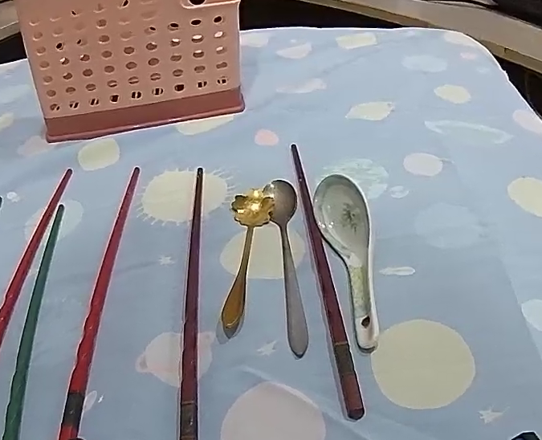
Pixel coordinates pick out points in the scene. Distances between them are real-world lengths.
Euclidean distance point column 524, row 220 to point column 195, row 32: 29 centimetres
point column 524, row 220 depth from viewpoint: 31 centimetres
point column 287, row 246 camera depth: 31 centimetres
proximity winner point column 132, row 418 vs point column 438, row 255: point column 132, row 418
